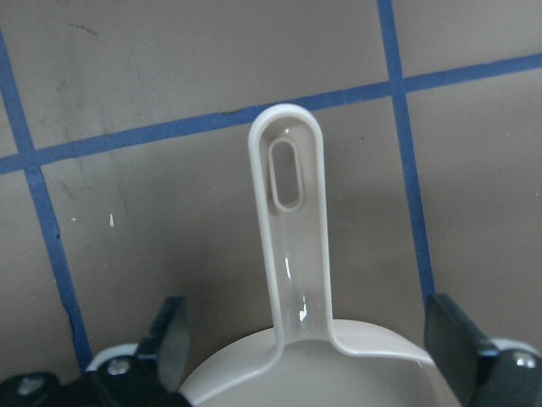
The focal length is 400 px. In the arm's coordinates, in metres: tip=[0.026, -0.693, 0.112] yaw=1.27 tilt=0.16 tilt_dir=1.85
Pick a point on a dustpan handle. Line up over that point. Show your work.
Dustpan handle: at (289, 220)
Spot straight below the gripper: (291, 270)
Offset right in the image: about -0.002 m
Offset up in the image: about 0.026 m
Image right, in the arm's axes = (cos(yaw), sin(yaw)) = (cos(1.27), sin(1.27)) = (0.296, 0.955)
Image up, in the arm's axes = (-sin(yaw), cos(yaw)) = (-0.955, 0.296)
Move = offset right * image right + offset up * image up = -0.002 * (0.296, 0.955) + 0.026 * (-0.955, 0.296) = (-0.025, 0.006) m
New position = tip + move = (0.026, -0.693) + (-0.025, 0.006) = (0.001, -0.687) m
Distance to move = sqrt((-0.025)^2 + 0.006^2) = 0.026 m
Already lined up (within 0.02 m)? 0.026 >= 0.02, so no
